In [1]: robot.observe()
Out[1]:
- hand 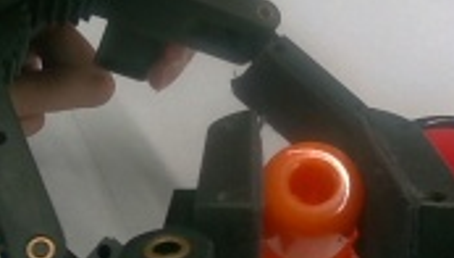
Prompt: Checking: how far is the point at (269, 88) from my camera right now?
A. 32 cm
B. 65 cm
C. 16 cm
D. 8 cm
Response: C.

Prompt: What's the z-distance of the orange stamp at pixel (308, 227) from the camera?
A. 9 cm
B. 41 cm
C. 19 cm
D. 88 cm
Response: A.

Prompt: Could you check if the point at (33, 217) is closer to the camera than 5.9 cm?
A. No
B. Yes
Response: A.

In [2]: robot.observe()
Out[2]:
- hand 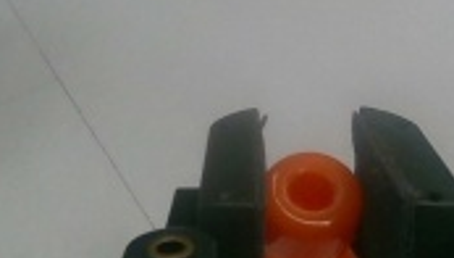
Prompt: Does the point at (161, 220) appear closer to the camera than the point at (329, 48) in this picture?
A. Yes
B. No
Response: A.

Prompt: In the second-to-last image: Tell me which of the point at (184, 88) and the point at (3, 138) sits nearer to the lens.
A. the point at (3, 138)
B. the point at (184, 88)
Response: A.

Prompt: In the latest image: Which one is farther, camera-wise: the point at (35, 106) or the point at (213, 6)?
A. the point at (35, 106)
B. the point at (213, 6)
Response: B.

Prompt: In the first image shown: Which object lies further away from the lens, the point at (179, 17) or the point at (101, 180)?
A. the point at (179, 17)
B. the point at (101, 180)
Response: B.

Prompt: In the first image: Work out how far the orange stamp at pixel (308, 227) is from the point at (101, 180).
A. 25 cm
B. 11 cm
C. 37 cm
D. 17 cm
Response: D.

